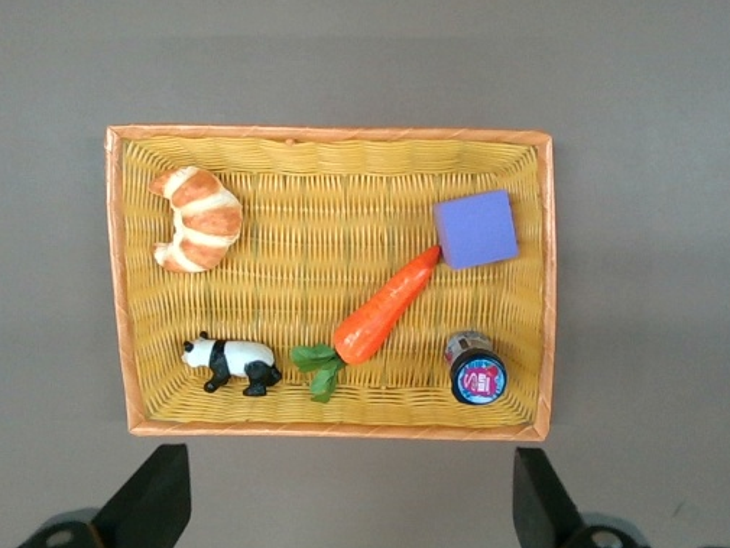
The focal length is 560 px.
How much further along its pointing direction must the tool tip go to reach the level of the tray at (338, 140)? A rough figure will do. Use a full sentence.
Moving straight along its axis, the tool tip reaches the level of the tray at (338, 140) after 35 centimetres.
Aligning with the tray at (338, 140). Lateral correction? Vertical correction? A rough figure will do. Use a full sentence.
To face the tray at (338, 140) head-on, the hand should translate 3 centimetres to the left and 15 centimetres up.
